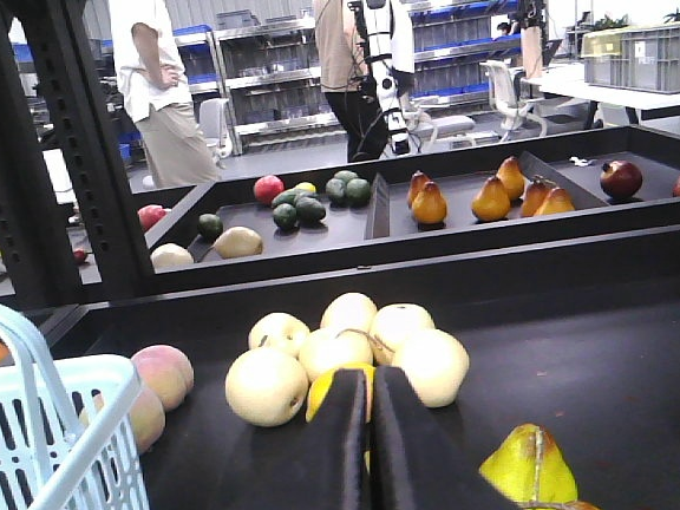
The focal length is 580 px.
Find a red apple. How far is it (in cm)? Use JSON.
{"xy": [268, 185], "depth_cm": 154.4}
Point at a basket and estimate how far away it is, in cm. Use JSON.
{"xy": [69, 504], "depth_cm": 36.5}
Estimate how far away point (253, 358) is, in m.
0.62
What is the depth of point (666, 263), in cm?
84.1
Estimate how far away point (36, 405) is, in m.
0.35
